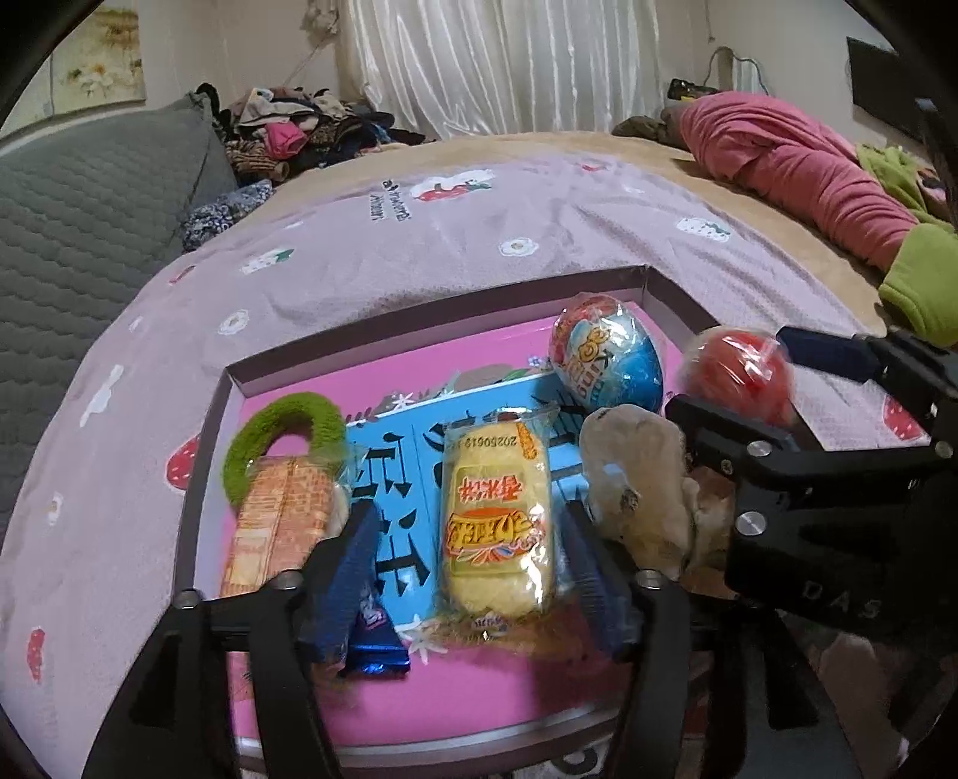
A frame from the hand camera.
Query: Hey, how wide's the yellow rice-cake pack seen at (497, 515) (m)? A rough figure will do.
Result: 0.04 meters
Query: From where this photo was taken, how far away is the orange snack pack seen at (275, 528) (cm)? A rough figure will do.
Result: 11 centimeters
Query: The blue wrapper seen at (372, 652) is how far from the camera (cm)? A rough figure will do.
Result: 10 centimeters
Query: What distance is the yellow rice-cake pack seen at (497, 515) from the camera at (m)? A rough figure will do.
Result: 0.12 meters
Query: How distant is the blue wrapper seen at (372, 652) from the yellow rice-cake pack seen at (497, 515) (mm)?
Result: 67 millimeters
